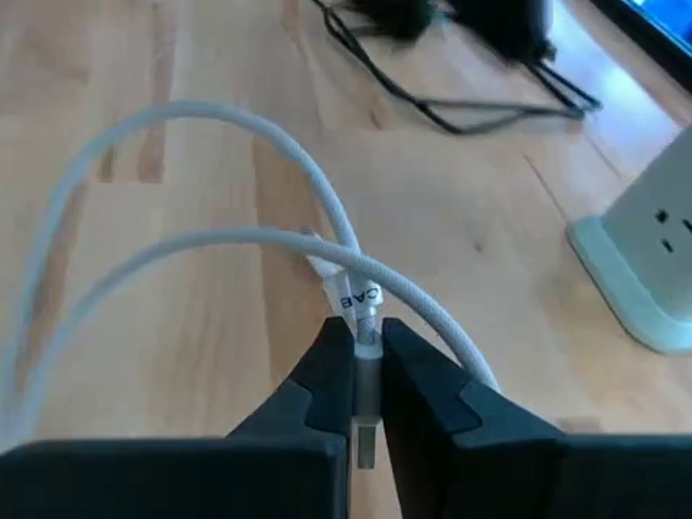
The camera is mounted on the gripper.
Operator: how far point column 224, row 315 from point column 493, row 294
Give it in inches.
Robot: 4.9 inches
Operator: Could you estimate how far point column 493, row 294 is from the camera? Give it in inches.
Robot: 8.8 inches
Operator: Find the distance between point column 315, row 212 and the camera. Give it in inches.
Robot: 9.0 inches
